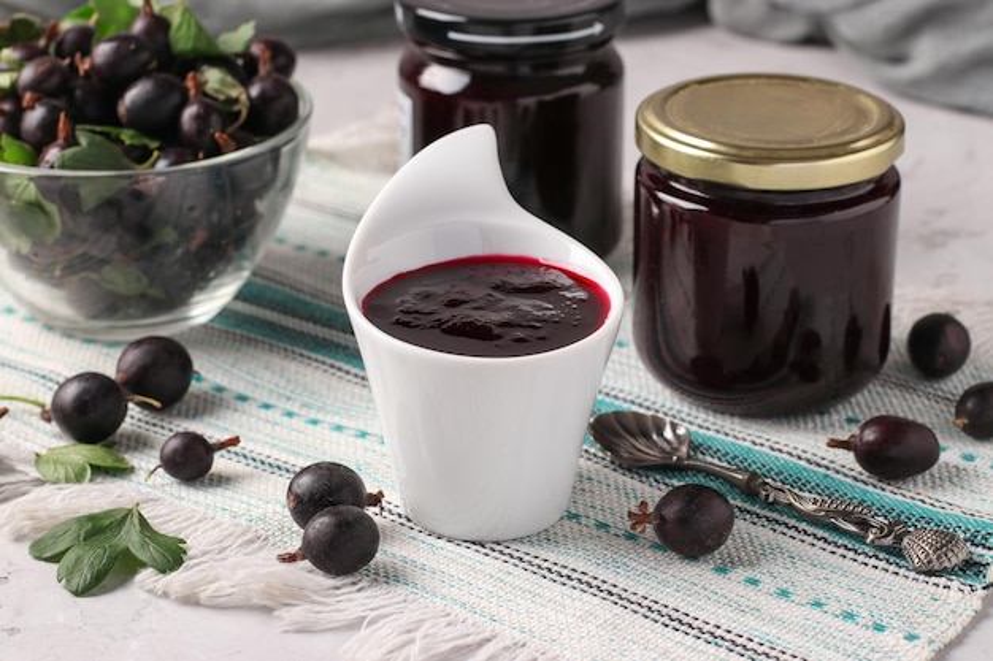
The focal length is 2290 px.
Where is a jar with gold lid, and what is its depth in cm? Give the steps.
Position in the image: (766, 240)
Edge pixels: (760, 414), (770, 75)
Apparent span = √((770 − 760)² + (414 − 75)²) = 339 px
Actual span ≈ 8.4 cm
Depth = focal length × actual span / apparent span = 2290 × 8.4 / 339 = 56.7 cm
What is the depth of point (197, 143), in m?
0.60
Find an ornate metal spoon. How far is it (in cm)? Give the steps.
Position in the image: (819, 509)
Edge pixels: (590, 420), (962, 560)
Apparent span = √((962 − 590)² + (560 − 420)²) = 397 px
Actual span ≈ 9.5 cm
Depth = focal length × actual span / apparent span = 2290 × 9.5 / 397 = 54.8 cm
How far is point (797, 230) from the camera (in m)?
0.55
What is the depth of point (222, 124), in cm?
60.3
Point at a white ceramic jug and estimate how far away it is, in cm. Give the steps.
Position in the image: (463, 401)
Edge pixels: (441, 138), (505, 538)
Apparent span = √((505 − 441)² + (538 − 138)²) = 405 px
Actual span ≈ 9.3 cm
Depth = focal length × actual span / apparent span = 2290 × 9.3 / 405 = 52.6 cm
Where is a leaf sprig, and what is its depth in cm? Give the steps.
Position in the image: (107, 547)
Edge pixels: (29, 552), (184, 542)
Apparent span = √((184 − 29)² + (552 − 542)²) = 155 px
Actual span ≈ 3.5 cm
Depth = focal length × actual span / apparent span = 2290 × 3.5 / 155 = 51.7 cm
